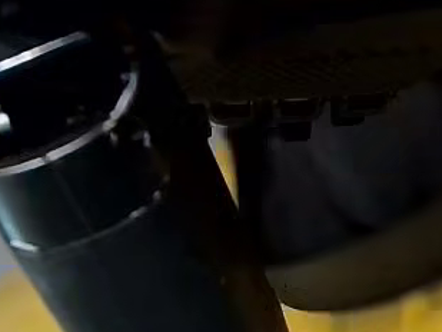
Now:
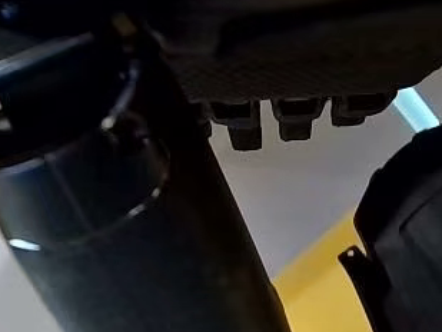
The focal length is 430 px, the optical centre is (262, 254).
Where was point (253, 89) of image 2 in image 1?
on the gripper
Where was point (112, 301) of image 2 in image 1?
on the gripper
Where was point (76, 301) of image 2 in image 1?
on the gripper
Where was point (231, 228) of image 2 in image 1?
on the gripper
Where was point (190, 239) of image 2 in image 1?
on the gripper
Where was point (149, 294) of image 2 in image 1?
on the gripper
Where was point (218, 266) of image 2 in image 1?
on the gripper
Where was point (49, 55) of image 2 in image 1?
on the gripper
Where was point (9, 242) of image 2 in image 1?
on the gripper
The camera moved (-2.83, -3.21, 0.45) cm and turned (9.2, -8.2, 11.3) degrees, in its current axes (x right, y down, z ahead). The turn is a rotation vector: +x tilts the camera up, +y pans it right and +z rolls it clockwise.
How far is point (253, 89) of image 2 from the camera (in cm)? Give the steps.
In image 1: it moves with the camera, so can't triangulate
Estimated depth ≈ 7.1 cm
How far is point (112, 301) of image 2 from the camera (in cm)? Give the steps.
In image 1: it moves with the camera, so can't triangulate
Estimated depth ≈ 6.1 cm
